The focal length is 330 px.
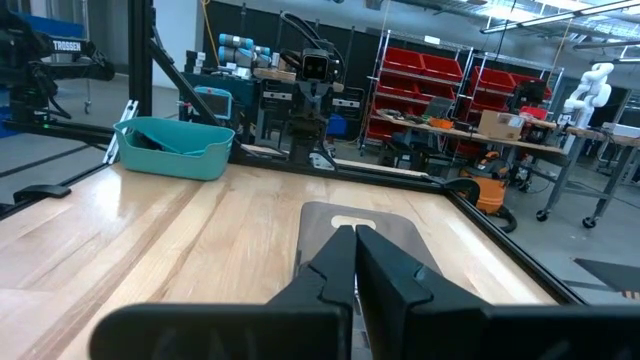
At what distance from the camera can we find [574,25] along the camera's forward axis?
4.279m

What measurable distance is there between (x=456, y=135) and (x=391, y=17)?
2282 mm

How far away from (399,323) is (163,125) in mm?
693

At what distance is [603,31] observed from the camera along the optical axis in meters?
4.213

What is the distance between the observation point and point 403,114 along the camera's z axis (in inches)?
142.72

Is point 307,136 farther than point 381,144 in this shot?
No

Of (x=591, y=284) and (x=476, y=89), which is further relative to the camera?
(x=476, y=89)

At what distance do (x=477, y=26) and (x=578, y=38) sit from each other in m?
1.343

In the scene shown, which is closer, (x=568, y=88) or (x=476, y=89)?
(x=476, y=89)

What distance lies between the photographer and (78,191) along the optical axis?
488 millimetres

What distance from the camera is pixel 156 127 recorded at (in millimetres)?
655

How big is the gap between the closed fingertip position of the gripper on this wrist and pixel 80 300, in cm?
31.3

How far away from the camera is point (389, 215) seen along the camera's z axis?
41.2 centimetres

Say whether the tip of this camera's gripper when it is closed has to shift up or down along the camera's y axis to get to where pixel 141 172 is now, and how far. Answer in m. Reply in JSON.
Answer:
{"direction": "up", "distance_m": 0.034}

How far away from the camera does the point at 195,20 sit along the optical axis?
14.166ft

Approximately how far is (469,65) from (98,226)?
426.1 centimetres

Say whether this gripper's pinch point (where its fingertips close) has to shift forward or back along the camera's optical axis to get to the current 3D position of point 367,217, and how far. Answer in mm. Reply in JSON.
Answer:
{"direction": "forward", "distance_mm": 299}

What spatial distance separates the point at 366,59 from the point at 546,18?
2.506 meters

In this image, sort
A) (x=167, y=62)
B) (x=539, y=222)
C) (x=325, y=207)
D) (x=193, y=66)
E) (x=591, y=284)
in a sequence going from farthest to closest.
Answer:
(x=539, y=222) → (x=193, y=66) → (x=591, y=284) → (x=167, y=62) → (x=325, y=207)

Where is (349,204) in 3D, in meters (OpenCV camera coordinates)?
(0.054, 0.045, 0.630)

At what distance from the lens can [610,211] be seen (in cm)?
397.5

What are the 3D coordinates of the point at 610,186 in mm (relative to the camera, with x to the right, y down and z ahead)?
(3009, 58, 3351)

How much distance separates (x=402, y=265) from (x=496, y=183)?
11.012ft

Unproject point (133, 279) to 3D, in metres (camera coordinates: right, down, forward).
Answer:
(-0.196, 0.103, 0.336)

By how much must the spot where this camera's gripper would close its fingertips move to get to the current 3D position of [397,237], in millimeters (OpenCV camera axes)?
(83, 51, 294)

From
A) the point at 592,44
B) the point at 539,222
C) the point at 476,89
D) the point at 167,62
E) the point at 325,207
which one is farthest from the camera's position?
the point at 592,44

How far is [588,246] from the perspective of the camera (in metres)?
2.849
